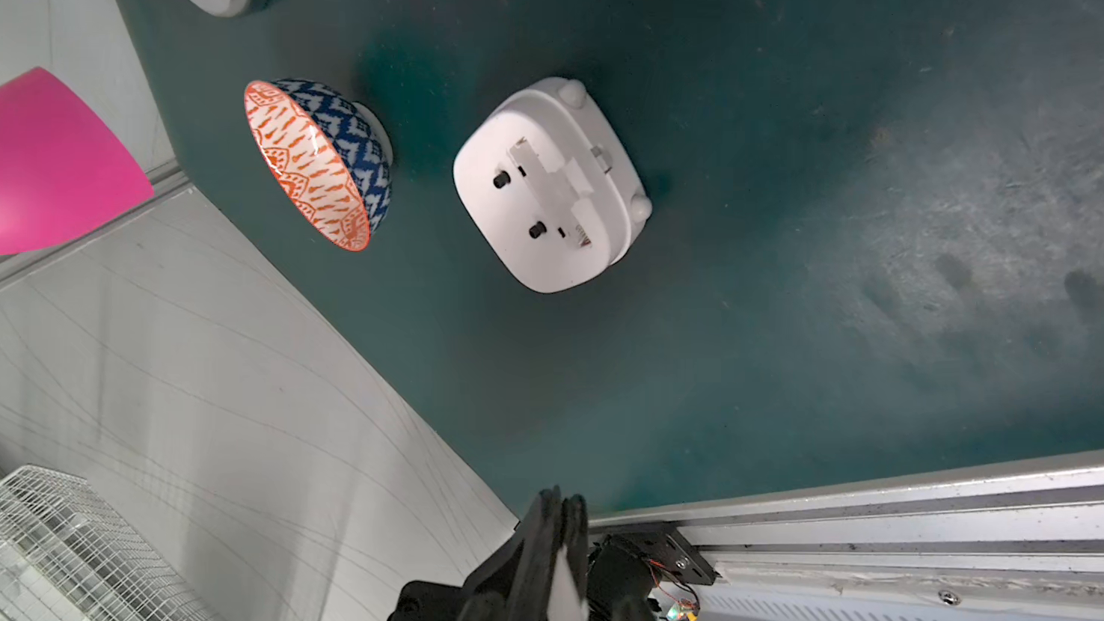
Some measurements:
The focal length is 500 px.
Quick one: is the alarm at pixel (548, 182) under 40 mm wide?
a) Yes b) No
b)
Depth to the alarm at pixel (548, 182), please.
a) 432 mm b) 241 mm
b)
